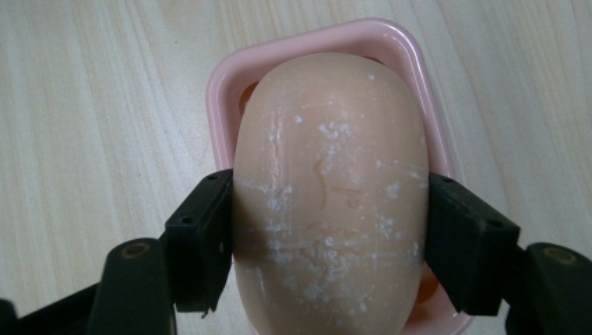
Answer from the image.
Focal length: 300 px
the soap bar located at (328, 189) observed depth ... 0.068 m
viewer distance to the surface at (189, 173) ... 0.150 m
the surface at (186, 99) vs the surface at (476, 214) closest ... the surface at (476, 214)
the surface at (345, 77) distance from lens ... 0.074 m
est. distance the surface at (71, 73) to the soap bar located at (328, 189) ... 0.167 m
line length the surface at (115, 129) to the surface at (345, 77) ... 0.133 m
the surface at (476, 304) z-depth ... 0.067 m
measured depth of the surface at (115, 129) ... 0.156 m
